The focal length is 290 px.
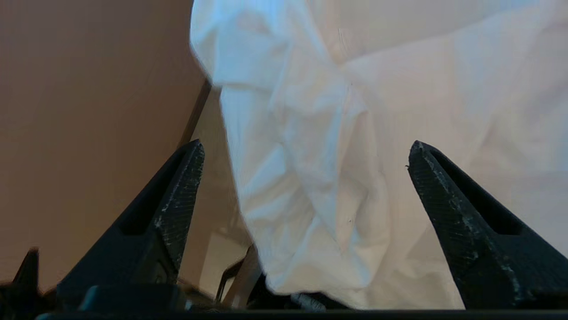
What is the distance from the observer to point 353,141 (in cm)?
20.5

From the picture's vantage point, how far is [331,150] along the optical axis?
0.680 feet

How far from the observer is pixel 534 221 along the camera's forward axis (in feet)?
0.783

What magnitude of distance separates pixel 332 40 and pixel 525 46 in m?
0.168

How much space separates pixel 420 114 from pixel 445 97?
0.027m

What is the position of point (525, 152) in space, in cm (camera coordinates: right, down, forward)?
(20.5, -0.7, 24.0)

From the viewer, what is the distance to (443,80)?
250 millimetres

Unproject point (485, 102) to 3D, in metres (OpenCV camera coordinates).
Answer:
(0.178, -0.051, 0.250)

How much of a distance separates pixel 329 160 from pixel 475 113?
0.488 ft

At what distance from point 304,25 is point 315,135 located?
100 millimetres

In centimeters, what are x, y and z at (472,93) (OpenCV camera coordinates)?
(16.6, -6.0, 24.9)

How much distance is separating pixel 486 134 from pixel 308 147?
16.9cm

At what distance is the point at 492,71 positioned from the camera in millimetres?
248

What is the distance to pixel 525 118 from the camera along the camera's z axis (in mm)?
240

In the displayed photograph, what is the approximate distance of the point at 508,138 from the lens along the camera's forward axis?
246mm

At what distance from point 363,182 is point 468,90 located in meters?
0.132

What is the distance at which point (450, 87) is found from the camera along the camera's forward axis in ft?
0.818

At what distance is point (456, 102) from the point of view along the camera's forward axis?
0.249m
